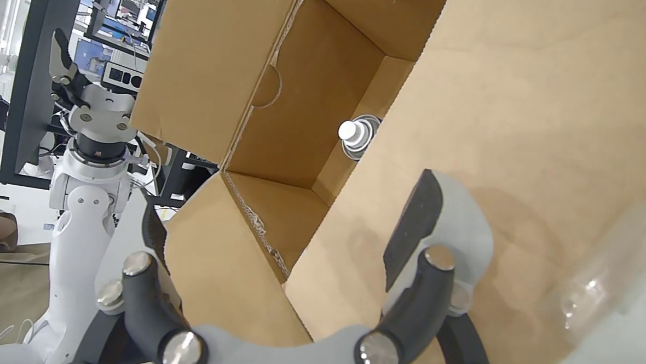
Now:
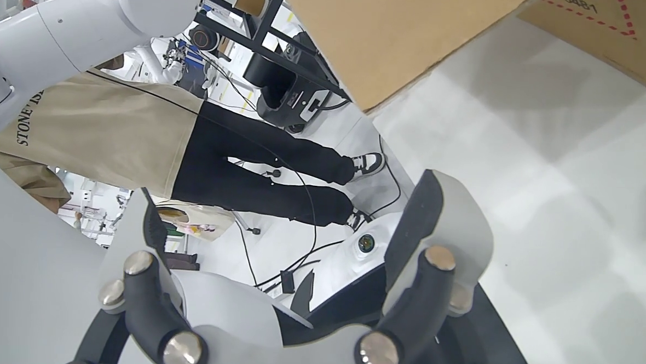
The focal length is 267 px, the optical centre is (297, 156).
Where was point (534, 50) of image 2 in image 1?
hidden
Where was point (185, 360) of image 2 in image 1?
on the gripper
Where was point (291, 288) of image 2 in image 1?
out of view
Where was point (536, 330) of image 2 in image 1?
out of view
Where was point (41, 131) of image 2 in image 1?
out of view
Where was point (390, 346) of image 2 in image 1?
on the gripper
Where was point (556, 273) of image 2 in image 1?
out of view
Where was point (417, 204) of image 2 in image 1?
on the gripper
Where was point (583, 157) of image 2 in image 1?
out of view
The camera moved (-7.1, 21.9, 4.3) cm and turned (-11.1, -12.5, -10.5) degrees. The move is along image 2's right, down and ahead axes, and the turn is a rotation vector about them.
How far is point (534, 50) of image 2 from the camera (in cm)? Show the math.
Same point in image 1: hidden, so can't triangulate
Depth by eye ≈ 24.2 cm
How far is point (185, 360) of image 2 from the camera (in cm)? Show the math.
Same point in image 1: it moves with the camera, so can't triangulate
Depth by eye ≈ 5.2 cm
